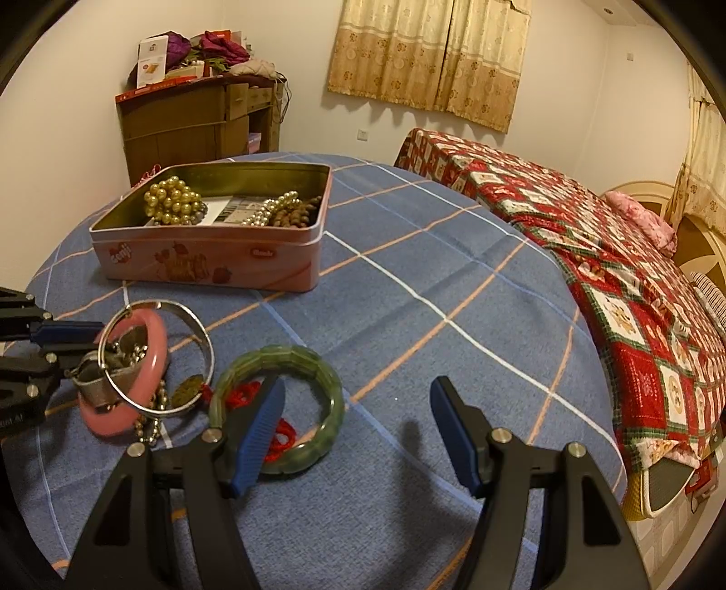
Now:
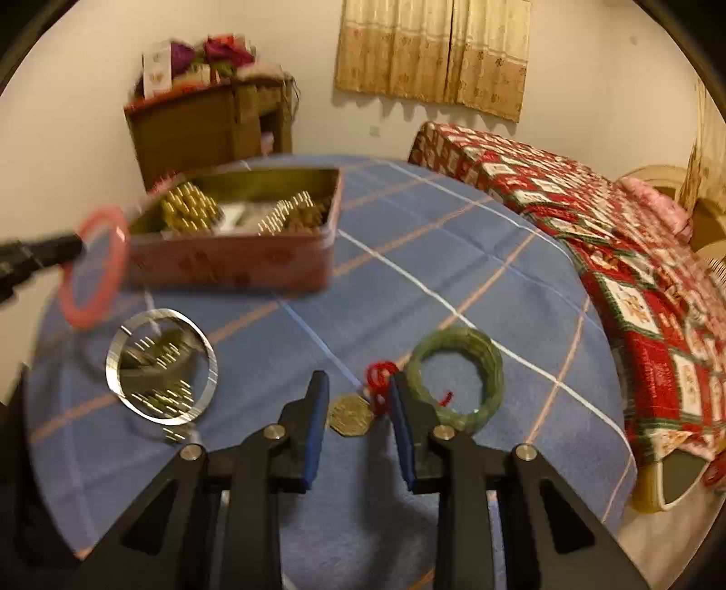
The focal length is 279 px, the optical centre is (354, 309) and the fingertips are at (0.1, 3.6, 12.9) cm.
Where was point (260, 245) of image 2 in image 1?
[242, 239]
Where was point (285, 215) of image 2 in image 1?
[270, 212]
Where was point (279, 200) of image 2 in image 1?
[265, 198]
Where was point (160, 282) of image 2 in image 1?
[137, 276]
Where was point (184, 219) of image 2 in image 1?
[166, 212]
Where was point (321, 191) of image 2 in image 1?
[308, 189]
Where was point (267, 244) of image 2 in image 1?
[250, 239]
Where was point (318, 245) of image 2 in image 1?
[304, 241]
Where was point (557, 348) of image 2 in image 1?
[549, 357]
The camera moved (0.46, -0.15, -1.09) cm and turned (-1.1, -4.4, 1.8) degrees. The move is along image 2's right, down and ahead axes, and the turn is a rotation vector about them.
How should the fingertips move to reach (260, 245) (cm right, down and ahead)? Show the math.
Match in image 1: (242, 239)
Lens distortion: small
With the camera's turn undone = (242, 239) rotated by (1.1, 4.4, -1.8) degrees = (264, 238)
Shift in y = 238 − 245 = -7 px, too small to triangulate
Depth by eye ≈ 17.4 cm
Right of the camera ≈ -6.2 cm
Down from the camera ≈ -4.2 cm
Offset = (right, down, depth) − fingertips = (-6.2, -4.2, 17.4) − (0.1, 3.6, 12.9) = (-6.3, -7.8, 4.5) cm
Between the fingers? no
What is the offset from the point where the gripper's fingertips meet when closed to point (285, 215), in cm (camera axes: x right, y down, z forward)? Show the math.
Match in image 1: (270, 212)
Lens distortion: small
With the camera's turn undone = (270, 212) rotated by (1.1, 4.4, -1.8) degrees = (289, 210)
Shift in y = 210 − 215 = -5 px, too small to triangulate
Depth by eye ≈ 24.6 cm
Right of the camera ≈ -6.4 cm
Down from the camera ≈ -8.8 cm
Offset = (right, down, depth) − fingertips = (-6.4, -8.8, 24.6) − (0.1, 3.6, 12.9) = (-6.5, -12.4, 11.7) cm
Between the fingers? no
